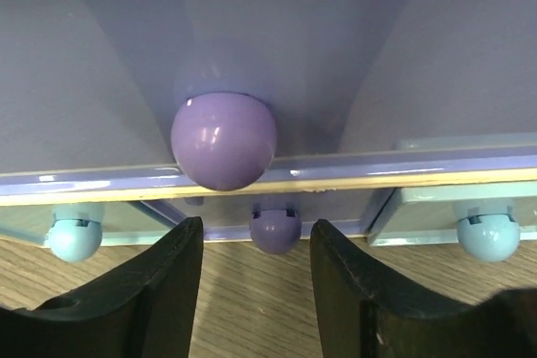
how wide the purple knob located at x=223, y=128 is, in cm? 2.0 centimeters wide.
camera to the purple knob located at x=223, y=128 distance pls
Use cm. Close to 7.5 centimeters.
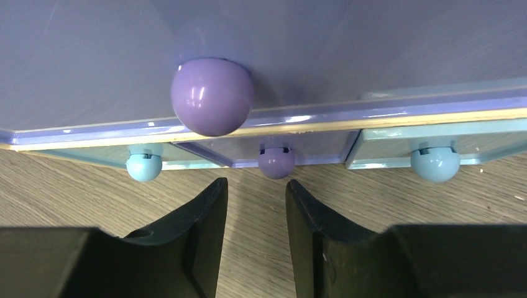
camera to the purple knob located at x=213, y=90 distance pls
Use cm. Close to 5.9 centimeters.
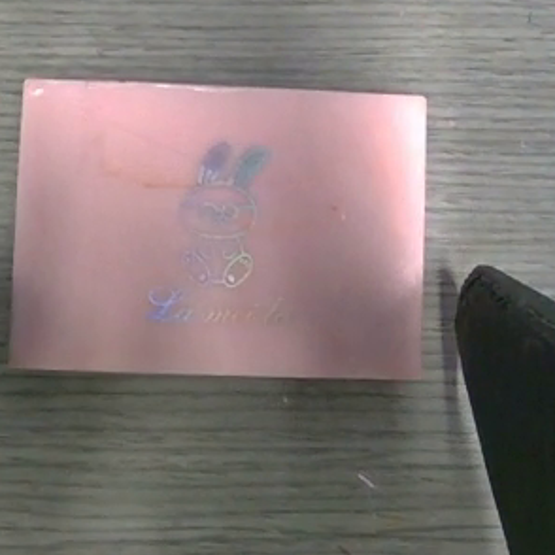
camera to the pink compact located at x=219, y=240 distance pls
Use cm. Close to 15.1 centimeters.
